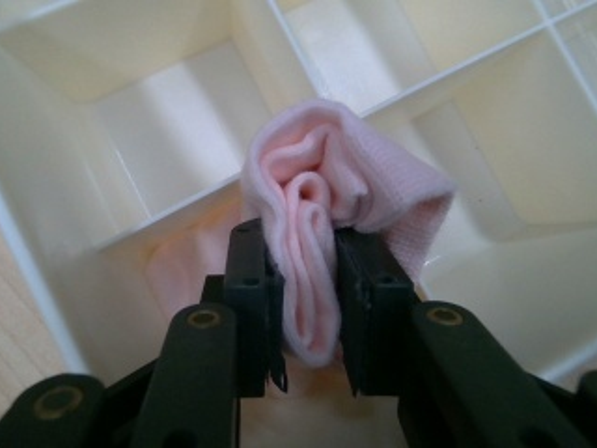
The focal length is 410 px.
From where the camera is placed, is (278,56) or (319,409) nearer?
(278,56)

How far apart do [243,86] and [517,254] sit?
110mm

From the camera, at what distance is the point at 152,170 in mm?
137

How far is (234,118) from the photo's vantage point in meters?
0.143

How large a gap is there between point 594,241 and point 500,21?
0.222ft

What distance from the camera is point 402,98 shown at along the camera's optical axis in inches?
3.96

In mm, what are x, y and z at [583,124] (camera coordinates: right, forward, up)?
(76, 115, 27)

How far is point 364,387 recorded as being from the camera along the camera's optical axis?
7.6cm

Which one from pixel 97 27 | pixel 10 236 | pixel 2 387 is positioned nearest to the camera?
pixel 10 236

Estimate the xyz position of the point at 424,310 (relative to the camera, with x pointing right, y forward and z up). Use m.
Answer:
(0.021, 0.071, -0.015)

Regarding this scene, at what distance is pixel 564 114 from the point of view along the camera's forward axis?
0.118m

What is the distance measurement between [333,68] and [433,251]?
7.6 cm

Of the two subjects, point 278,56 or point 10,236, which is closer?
point 10,236

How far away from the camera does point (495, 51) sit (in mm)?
109

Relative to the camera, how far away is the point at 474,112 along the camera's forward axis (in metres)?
0.148

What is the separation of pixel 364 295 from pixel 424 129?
0.098m

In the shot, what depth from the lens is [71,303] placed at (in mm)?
68

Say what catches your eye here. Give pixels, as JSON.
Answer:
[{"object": "bunched pink cloth", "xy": [336, 176]}]
